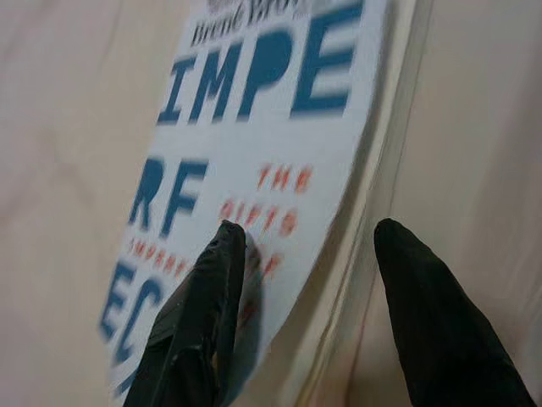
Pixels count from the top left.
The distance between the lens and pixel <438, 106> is 0.105 meters.
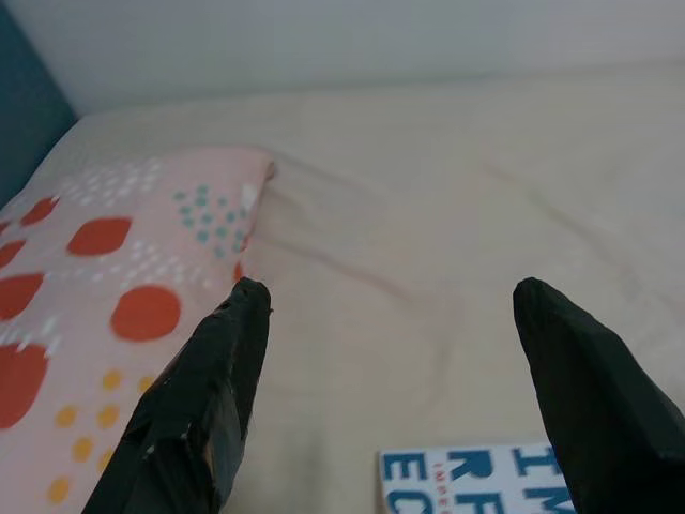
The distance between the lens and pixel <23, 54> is 0.765 meters.
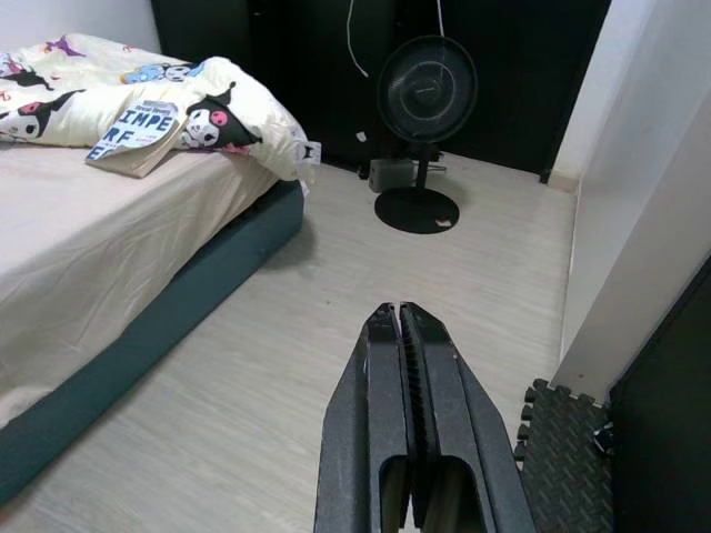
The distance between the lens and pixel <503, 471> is 0.067 meters.
